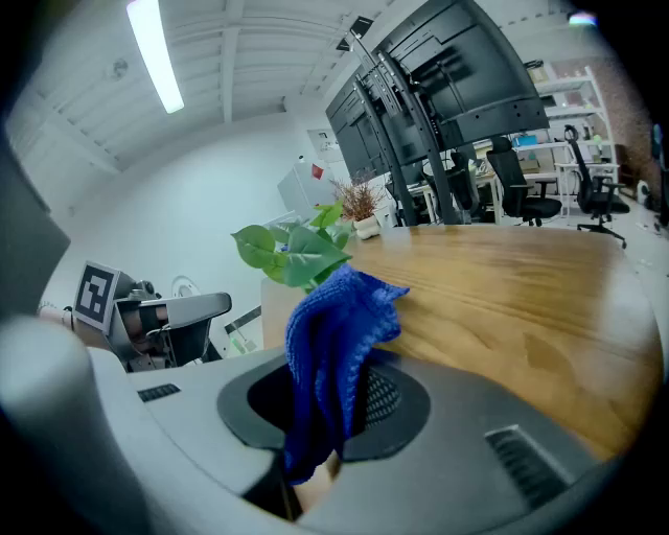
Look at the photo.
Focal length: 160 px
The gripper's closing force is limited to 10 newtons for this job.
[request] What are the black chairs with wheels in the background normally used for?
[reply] Sitting at a desk
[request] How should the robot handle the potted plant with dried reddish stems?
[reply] Gently, keeping it upright
[request] From the camera, how far is the blue cloth at x=329, y=345 (cm)?
[reply] Around 9 cm.
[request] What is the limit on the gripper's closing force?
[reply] The closing force is limited to 10 newtons.
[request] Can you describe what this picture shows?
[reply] A gripper holds a blue cloth near a wooden table with plants on it, in a white-walled room with office chairs, shelves and a large screen on a stand.
[request] For this image, determine the depth of the spot at x=226, y=258. Give it in cm.
[reply] 182 cm or so.
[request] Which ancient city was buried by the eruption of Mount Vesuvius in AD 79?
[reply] The Roman city of Pompeii was buried by that eruption.
